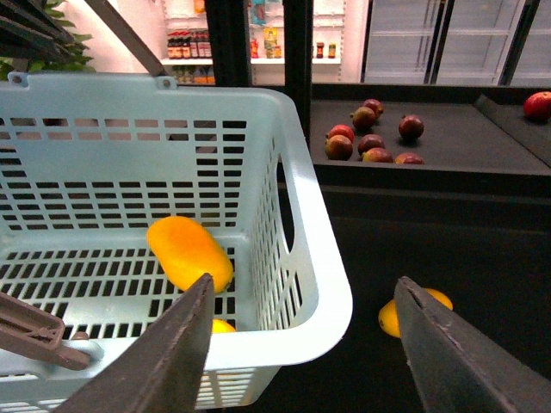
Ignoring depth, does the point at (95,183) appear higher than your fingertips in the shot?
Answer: Yep.
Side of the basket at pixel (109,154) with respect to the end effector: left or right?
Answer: It's left for the basket at pixel (109,154).
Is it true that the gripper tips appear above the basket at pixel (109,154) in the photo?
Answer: Nope.
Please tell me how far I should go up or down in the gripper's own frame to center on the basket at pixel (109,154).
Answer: Move 2.4 inches down.
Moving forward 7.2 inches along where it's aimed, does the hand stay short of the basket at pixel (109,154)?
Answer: yep
